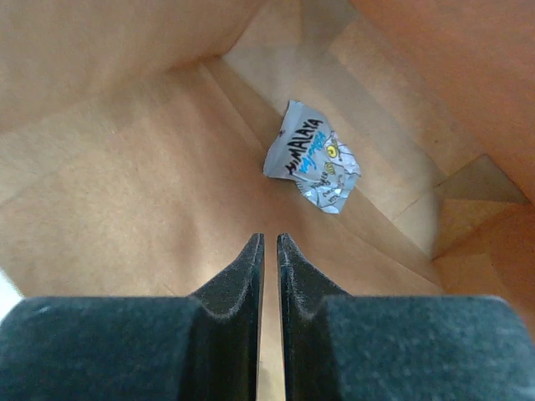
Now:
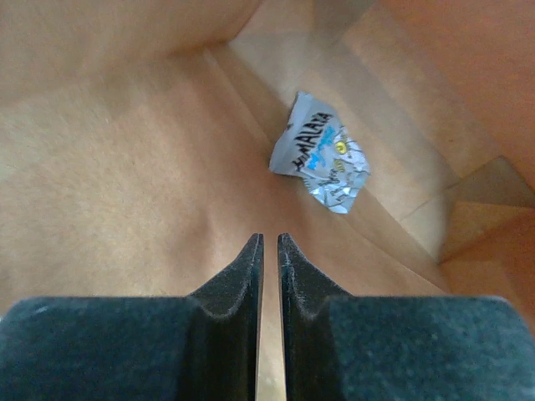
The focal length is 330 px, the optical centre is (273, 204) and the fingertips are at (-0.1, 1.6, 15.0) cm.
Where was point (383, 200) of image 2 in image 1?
[374, 199]
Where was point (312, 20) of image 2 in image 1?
[300, 33]
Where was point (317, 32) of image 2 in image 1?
[305, 44]
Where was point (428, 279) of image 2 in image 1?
[420, 274]
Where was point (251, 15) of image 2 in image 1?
[243, 30]
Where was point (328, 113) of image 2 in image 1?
[318, 119]
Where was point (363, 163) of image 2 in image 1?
[353, 165]
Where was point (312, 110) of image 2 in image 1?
[303, 117]
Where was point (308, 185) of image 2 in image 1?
[300, 187]
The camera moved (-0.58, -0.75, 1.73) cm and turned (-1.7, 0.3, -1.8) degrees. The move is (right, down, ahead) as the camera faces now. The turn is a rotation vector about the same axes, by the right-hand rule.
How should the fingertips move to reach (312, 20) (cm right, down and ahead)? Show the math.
In image 1: (300, 33)
Lens distortion: small
Corrected for the turn = (300, 33) rotated by (1.7, -0.3, 1.8) degrees = (304, 21)
Disparity in x = 304 - 312 = -8 px, too small to triangulate
Estimated depth ≈ 31.8 cm
Right of the camera ≈ 3.8 cm
Down from the camera ≈ -18.0 cm
From the fingertips = (right, down, depth) - fingertips = (3.8, -18.0, 31.8) - (-0.1, 1.6, 15.0) = (3.9, -19.6, 16.8) cm
Between the fingers? no
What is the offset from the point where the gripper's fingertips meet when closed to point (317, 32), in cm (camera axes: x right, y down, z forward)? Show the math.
In image 1: (305, 44)
Lens distortion: small
Corrected for the turn = (305, 44) rotated by (1.7, -0.3, 1.8) degrees = (309, 33)
Disparity in x = 309 - 317 = -8 px, too small to triangulate
Estimated depth ≈ 32.2 cm
Right of the camera ≈ 4.4 cm
Down from the camera ≈ -17.1 cm
From the fingertips = (right, down, depth) - fingertips = (4.4, -17.1, 32.2) - (-0.1, 1.6, 15.0) = (4.5, -18.7, 17.2) cm
Between the fingers? no
